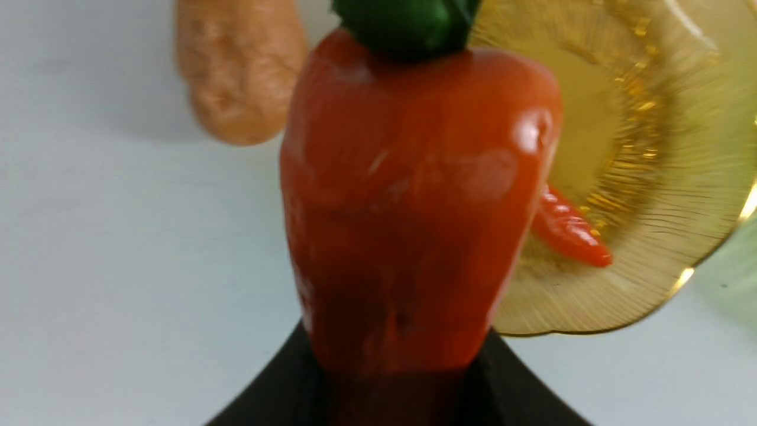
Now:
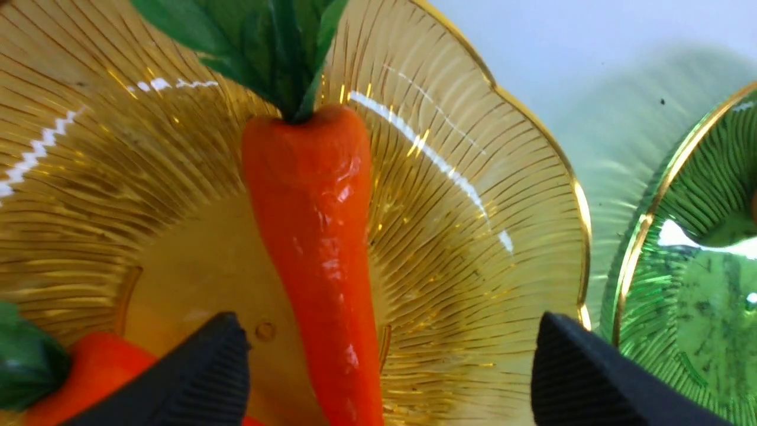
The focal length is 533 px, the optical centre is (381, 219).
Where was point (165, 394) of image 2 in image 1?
on the gripper
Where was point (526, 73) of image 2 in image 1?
out of view
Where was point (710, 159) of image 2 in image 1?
out of view
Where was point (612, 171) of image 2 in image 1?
out of view
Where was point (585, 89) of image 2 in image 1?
out of view
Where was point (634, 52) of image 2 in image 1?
out of view
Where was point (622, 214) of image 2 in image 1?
out of view
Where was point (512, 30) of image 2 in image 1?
out of view
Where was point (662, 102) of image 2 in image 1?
out of view
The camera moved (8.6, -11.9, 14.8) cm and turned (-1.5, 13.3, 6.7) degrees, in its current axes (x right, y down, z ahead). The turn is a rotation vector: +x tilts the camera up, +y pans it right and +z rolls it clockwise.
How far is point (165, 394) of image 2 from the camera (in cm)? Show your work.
In image 1: it moves with the camera, so can't triangulate
Depth by eye ~ 8.2 cm
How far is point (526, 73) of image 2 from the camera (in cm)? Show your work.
In image 1: out of view, so can't triangulate
Depth by eye ~ 21.4 cm
